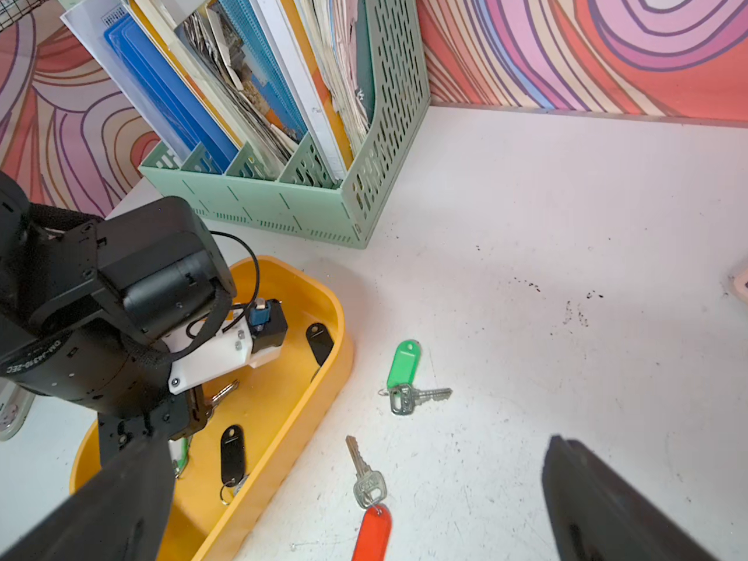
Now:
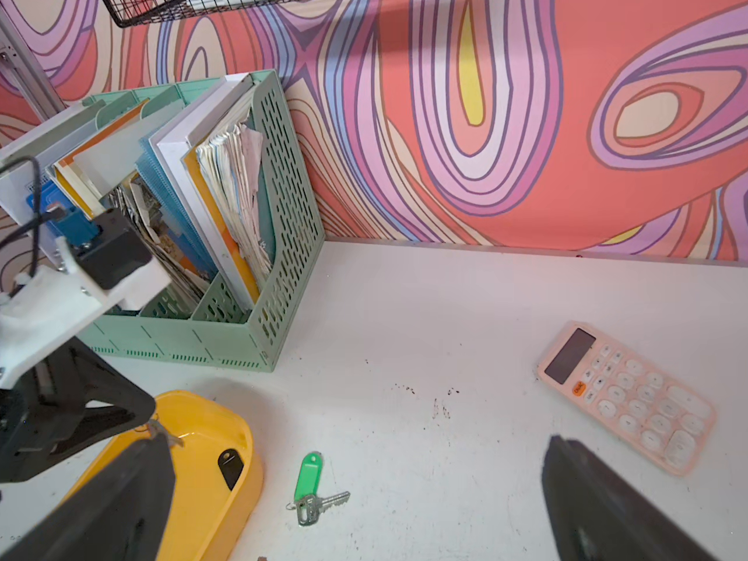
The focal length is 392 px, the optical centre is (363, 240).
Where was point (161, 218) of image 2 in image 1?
[243, 60]
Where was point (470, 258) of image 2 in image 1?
[632, 131]
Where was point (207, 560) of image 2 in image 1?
[295, 432]
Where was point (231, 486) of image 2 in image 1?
[320, 362]
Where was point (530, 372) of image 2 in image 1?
[717, 284]
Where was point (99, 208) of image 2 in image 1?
[174, 39]
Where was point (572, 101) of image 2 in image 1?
out of view
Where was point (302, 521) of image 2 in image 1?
[396, 409]
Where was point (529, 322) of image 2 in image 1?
[718, 218]
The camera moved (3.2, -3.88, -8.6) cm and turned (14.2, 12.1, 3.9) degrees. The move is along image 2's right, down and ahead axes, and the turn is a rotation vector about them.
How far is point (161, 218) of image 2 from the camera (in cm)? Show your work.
Match in image 1: (243, 60)
Lens distortion: small, but non-square pixels can throw off triangulation
Depth by eye ≈ 49.9 cm
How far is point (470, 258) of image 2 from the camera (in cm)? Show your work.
Match in image 1: (632, 131)
Lens distortion: small
Corrected for the turn = (632, 131) rotated by (-14.2, -12.1, -3.9) degrees = (513, 224)
Disparity in x = 513 - 470 = 43 px
Pixels from centre = 513 - 363 = 150 px
Depth = (focal length * move right - pixels from centre * move ahead) / disparity = (392 * 3.2 - 150 * (-8.6)) / 43 = (1254.4 - (-1290)) / 43 = 2544.4 / 43 = 59.2 cm
